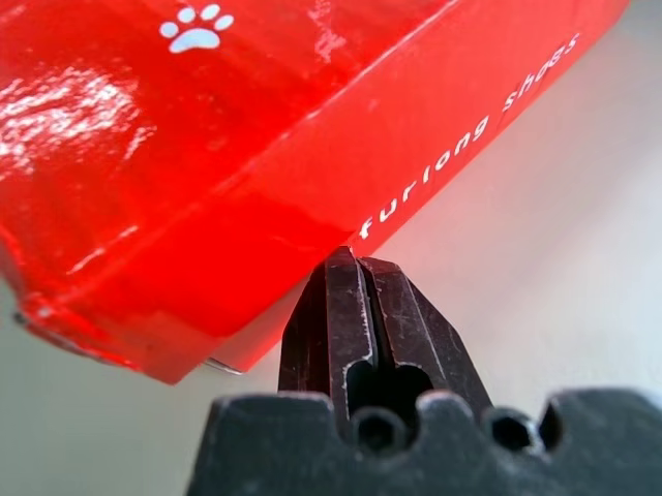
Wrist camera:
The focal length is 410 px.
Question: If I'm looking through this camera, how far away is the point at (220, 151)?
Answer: 0.069 m

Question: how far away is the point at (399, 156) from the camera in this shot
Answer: 0.096 m

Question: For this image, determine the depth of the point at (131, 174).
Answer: 0.070 m

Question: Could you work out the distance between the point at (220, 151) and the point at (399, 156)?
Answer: 0.044 m

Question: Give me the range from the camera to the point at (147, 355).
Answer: 0.075 m

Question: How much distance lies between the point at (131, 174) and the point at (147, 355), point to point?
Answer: 0.033 m

